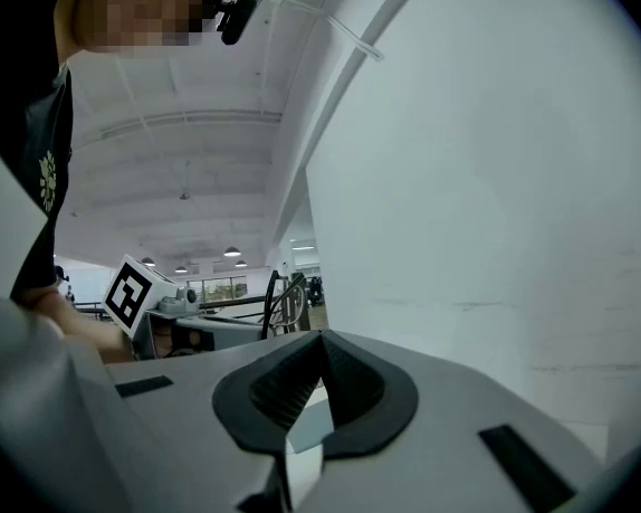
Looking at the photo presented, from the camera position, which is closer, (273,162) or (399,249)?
(399,249)

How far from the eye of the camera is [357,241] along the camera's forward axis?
796 mm

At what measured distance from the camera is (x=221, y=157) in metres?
2.655

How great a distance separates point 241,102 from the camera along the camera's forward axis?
1.576 meters

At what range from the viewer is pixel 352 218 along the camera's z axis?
0.815 meters

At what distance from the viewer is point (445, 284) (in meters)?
0.405

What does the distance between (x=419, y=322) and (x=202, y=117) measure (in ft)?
9.913

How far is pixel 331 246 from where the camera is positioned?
1084mm

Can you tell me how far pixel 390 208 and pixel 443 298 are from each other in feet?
1.159

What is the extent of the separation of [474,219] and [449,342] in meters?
0.343

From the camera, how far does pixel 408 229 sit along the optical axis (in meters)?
0.513

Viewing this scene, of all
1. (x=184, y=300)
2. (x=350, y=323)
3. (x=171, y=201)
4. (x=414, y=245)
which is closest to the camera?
(x=184, y=300)

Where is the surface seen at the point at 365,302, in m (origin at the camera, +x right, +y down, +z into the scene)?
(0.215, 0.220, 0.778)

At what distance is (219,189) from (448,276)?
459.7cm

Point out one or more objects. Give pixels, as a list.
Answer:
- glasses (278,304)

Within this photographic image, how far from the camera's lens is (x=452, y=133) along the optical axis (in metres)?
0.307

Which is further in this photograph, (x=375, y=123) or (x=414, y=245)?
(x=375, y=123)

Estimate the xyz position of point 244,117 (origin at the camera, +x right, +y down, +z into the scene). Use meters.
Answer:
(-1.072, -1.909, 1.798)
